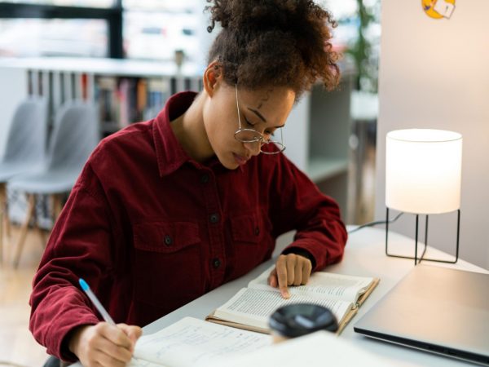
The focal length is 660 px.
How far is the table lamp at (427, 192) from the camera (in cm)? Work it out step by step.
Opposite edges: (424, 128), (424, 261)
True span ≈ 31.1 cm
Span in pixels = 261 − 128 = 133 px
Depth = focal length × true span ÷ span in pixels = 660 × 31.1 ÷ 133 = 154.3 cm
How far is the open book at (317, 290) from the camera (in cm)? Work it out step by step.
Opposite edges: (206, 319), (379, 280)
True span ≈ 36.1 cm
Span in pixels = √((379 − 206)² + (319 − 280)²) = 177 px
Depth = focal length × true span ÷ span in pixels = 660 × 36.1 ÷ 177 = 134.6 cm
